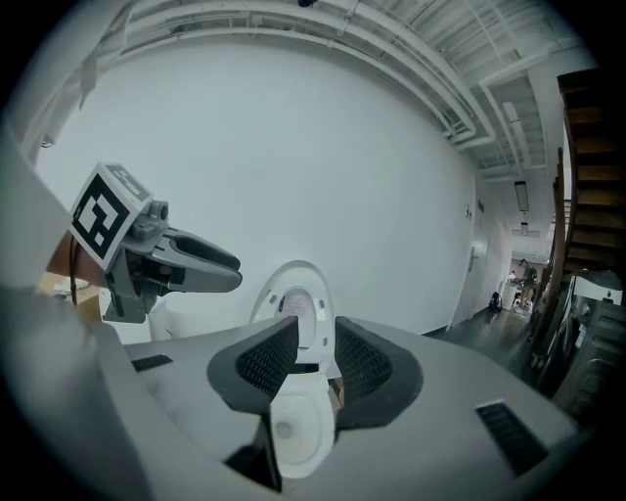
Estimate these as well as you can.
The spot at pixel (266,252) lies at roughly 71 cm from the camera.
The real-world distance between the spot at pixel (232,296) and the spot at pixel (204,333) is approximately 31 cm.
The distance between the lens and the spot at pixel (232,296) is 68 cm.
